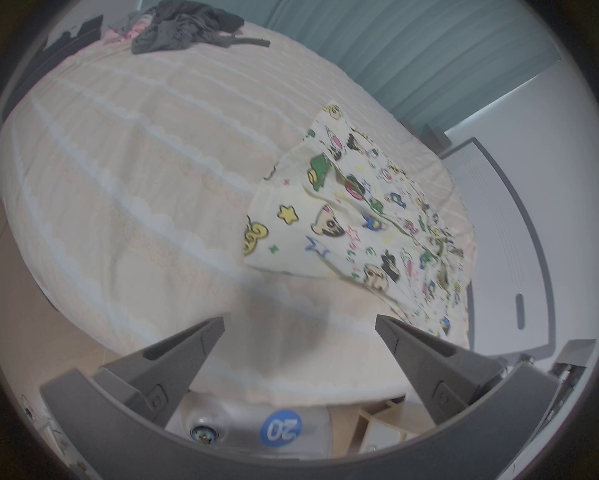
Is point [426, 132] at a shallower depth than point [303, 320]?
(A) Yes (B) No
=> (B) No
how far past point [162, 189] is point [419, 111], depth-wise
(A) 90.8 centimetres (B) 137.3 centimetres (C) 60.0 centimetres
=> (A) 90.8 centimetres
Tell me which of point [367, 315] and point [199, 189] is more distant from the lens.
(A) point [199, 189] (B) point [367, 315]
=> (B) point [367, 315]
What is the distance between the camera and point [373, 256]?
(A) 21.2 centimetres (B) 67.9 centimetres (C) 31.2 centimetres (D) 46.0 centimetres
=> (A) 21.2 centimetres
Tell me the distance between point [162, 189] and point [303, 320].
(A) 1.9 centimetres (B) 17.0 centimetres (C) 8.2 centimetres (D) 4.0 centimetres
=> (B) 17.0 centimetres
